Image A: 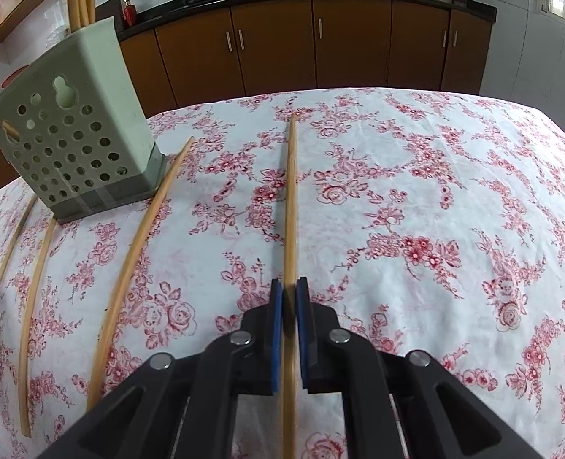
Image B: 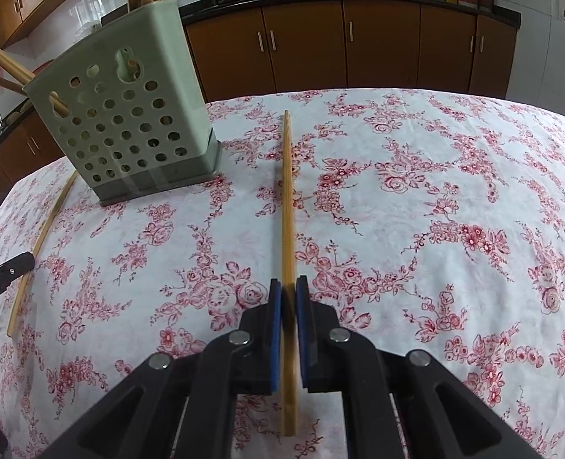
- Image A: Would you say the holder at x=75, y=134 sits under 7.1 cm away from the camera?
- Nope.
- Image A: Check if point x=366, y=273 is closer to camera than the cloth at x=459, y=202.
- Yep.
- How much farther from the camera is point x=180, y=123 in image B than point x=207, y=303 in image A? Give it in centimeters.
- 2.8 cm.
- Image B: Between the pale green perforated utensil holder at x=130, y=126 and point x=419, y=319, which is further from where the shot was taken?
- The pale green perforated utensil holder at x=130, y=126.
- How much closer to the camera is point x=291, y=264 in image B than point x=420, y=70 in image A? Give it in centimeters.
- 99.3 cm.
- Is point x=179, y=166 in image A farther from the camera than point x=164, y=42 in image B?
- Yep.
